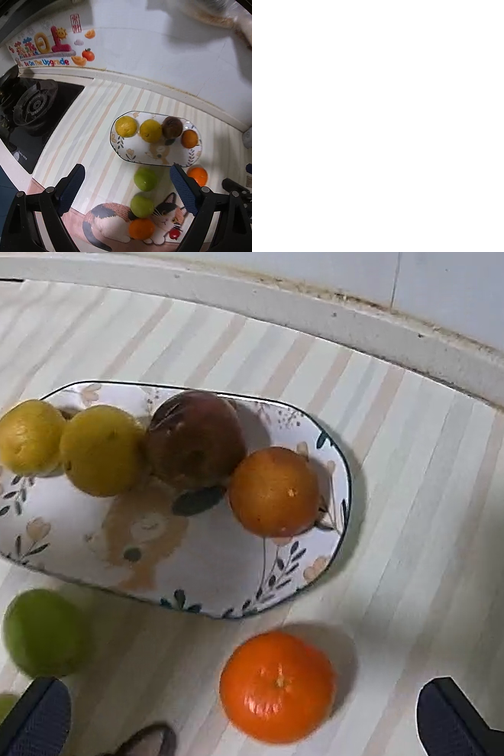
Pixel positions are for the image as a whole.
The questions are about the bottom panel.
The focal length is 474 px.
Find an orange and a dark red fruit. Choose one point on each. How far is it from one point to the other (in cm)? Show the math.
Orange: pixel (275, 490), depth ≈ 26.6 cm
Dark red fruit: pixel (196, 450), depth ≈ 28.1 cm
Offset in the image plane ≈ 5.3 cm
Depth offset = 28.1 - 26.6 = 1.5 cm
Straight-line distance = sqrt(offset in the image plane^2 + depth offset^2) = sqrt(5.3^2 + 1.5^2) = 5.5 cm
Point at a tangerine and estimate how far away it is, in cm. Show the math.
Pixel: (276, 687)
Edges: (228, 659), (326, 719)
Size in the image = sqrt((326 - 228)^2 + (719 - 659)^2) = 115 px
Actual size ≈ 6.2 cm
Depth = focal length * actual size / size in the image = 474 * 6.2 / 115 = 25.6 cm
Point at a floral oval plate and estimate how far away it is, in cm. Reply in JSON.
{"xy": [63, 561], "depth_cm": 30.8}
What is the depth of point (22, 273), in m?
0.454
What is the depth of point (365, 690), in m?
0.278
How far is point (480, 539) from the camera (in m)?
0.301
